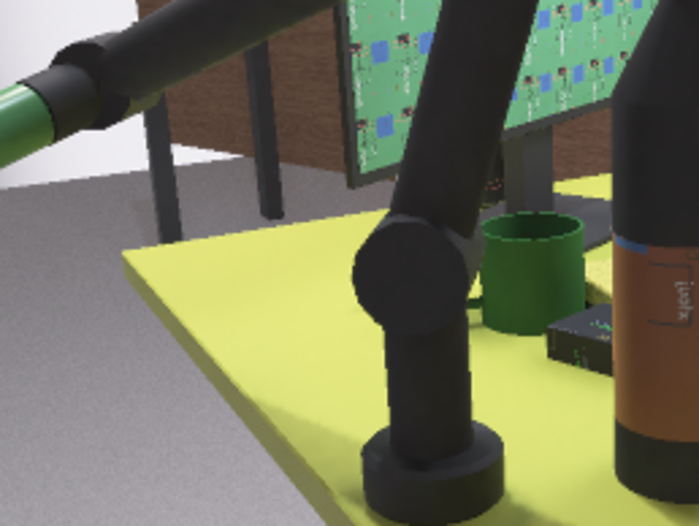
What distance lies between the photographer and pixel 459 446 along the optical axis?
0.72 metres

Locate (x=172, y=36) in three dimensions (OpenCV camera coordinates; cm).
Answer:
(-11.6, -15.0, 85.3)

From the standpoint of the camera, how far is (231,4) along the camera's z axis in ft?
2.62

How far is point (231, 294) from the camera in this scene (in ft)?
3.82

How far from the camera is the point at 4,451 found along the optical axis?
285.2 centimetres

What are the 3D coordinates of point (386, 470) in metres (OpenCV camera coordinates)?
(0.021, 0.118, 0.713)

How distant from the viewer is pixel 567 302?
995 millimetres

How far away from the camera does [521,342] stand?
984 millimetres

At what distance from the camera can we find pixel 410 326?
2.241 ft

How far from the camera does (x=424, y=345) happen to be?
2.283 ft

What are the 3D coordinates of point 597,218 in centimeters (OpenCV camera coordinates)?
(25.8, -4.7, 128.8)

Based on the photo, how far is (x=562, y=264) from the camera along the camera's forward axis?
0.98 metres
